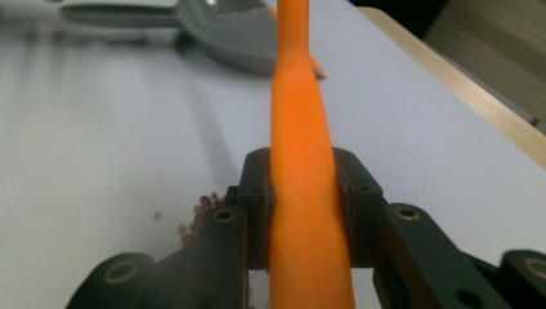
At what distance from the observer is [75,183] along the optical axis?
184mm

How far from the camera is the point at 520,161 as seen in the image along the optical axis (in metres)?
0.265

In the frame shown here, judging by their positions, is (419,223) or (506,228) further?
(506,228)

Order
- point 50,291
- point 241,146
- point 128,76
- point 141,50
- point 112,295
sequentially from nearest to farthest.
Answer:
point 112,295
point 50,291
point 241,146
point 128,76
point 141,50

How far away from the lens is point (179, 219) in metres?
0.178

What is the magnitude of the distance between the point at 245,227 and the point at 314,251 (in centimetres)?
2.0

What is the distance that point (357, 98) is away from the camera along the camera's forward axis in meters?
0.298

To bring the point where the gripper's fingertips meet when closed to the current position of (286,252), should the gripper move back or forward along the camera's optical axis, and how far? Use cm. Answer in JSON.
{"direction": "back", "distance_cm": 3.9}

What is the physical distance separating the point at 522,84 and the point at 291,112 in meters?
1.461

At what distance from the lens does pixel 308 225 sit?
7.6cm

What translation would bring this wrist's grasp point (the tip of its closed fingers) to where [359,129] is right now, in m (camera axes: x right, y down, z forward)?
(0.074, -0.030, 0.152)

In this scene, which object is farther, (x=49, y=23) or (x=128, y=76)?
(x=49, y=23)

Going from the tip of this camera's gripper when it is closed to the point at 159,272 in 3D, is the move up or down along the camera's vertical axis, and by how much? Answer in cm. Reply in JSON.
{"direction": "down", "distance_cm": 1.9}

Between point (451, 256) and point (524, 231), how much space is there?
0.226 metres

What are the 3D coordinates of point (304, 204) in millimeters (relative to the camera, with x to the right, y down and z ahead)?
(9, 14, 80)

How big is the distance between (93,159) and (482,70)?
154.8 centimetres

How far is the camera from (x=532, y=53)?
42.51 inches

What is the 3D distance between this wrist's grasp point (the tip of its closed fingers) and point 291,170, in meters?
0.026

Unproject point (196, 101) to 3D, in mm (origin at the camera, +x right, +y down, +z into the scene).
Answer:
(-70, -49, 258)

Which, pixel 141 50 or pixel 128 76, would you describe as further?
pixel 141 50

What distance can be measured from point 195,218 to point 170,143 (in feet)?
0.233

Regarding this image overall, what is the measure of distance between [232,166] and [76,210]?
0.103m

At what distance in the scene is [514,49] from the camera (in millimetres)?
1128

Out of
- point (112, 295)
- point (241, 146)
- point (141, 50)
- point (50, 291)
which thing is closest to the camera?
point (112, 295)

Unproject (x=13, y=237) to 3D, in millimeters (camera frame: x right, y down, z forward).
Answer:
(-146, 47, 156)

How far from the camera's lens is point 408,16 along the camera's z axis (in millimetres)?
1102

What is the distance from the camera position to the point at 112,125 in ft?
0.732
